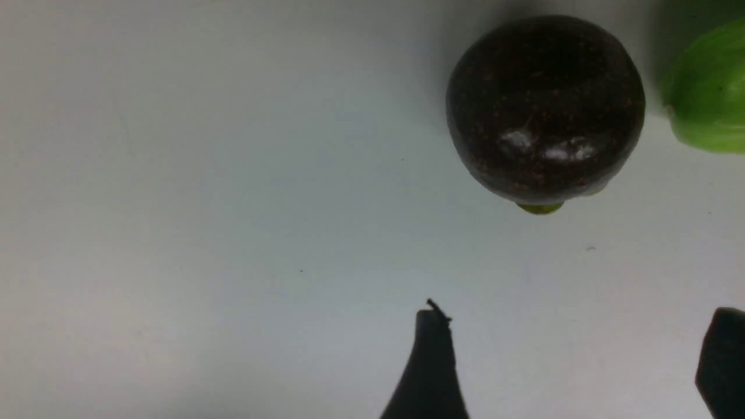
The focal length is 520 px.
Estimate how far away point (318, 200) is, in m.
0.217
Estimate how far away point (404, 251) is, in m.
0.225
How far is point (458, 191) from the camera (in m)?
0.220
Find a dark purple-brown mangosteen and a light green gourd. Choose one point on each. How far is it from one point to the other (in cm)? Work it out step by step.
Dark purple-brown mangosteen: pixel (544, 110), depth ≈ 16.2 cm
Light green gourd: pixel (707, 92), depth ≈ 18.3 cm
Offset in the image plane ≈ 6.4 cm
Depth offset = 18.3 − 16.2 = 2.1 cm
Total distance = √(offset in the image plane² + depth offset²) = √(6.4² + 2.1²) = 6.7 cm
